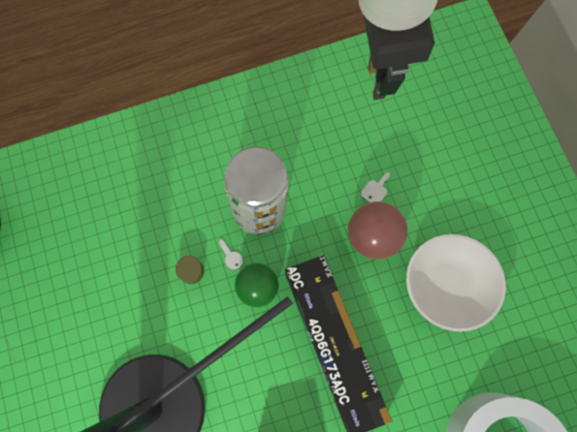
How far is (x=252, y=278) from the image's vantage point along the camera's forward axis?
55.8 centimetres

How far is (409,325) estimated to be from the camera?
1.977 feet

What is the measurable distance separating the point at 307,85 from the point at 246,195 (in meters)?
0.24

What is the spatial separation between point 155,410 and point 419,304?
1.022 ft

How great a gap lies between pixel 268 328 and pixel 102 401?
0.670ft

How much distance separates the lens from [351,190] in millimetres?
638

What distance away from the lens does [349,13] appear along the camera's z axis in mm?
1619

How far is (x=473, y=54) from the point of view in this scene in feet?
2.25

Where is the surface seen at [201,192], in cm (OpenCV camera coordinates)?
(-10.9, -3.0, 63.1)

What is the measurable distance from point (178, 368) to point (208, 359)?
0.650 ft

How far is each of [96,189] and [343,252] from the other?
1.044ft

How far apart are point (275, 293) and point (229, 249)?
0.275 ft

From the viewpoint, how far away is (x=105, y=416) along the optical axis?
55.2 centimetres

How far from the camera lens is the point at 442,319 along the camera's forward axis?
23.25 inches

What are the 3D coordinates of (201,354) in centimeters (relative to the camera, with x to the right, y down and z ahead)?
(-10.2, 16.2, 58.5)

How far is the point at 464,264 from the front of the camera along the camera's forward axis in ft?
2.02

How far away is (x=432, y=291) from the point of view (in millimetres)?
609

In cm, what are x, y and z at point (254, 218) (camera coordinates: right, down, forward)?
(-3.6, 0.3, 53.1)
